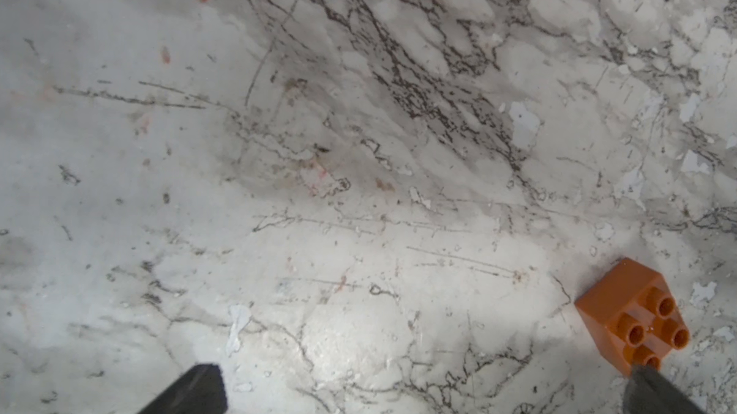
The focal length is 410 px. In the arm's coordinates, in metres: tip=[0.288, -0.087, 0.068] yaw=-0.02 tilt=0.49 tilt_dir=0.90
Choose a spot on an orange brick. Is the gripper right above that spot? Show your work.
Orange brick: pixel (629, 312)
Spot straight below the gripper: (368, 282)
Error right in the image ≈ 0.100 m
Error up in the image ≈ -0.016 m
Image right, in the arm's axes = (cos(yaw), sin(yaw)) = (cos(-0.02), sin(-0.02)) = (1.000, -0.020)
Image up, in the arm's axes = (-sin(yaw), cos(yaw)) = (0.020, 1.000)
Move = error right × image right + error up × image up = 0.100 × (1.000, -0.020) + (-0.016) × (0.020, 1.000) = (0.100, -0.018) m
New position = tip + move = (0.288, -0.087) + (0.100, -0.018) = (0.388, -0.105) m
Distance to move = √(0.100² + (-0.018)²) = 0.102 m
Lined up (within 0.02 m)? 0.102 ≥ 0.02, so no
